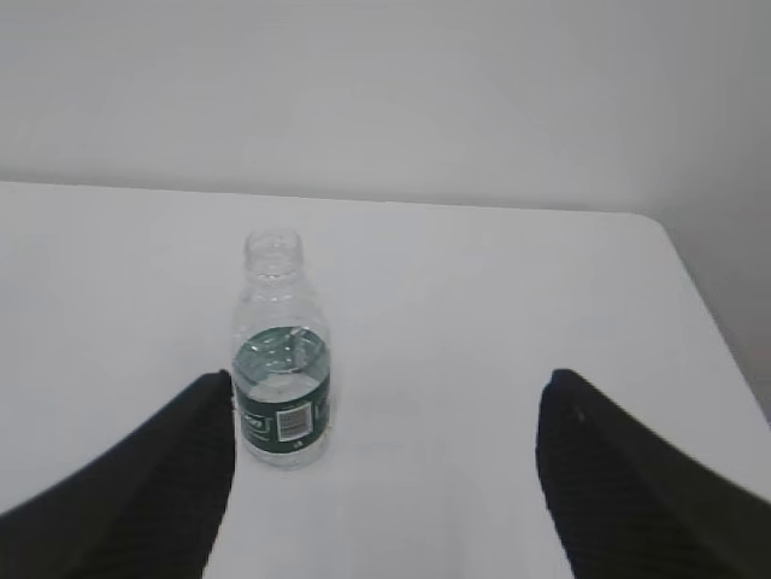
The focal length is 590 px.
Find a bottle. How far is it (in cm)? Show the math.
Pixel: (280, 325)
Edge pixels: (233, 350), (328, 348)
Size in the image = √((328 − 233)² + (350 − 348)²) = 95 px
Real size ≈ 5.3 cm
Depth = focal length × real size / size in the image = 590 × 5.3 / 95 = 32.9 cm
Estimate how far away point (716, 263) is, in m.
0.735
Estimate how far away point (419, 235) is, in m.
0.606
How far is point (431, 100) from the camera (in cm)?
60.0
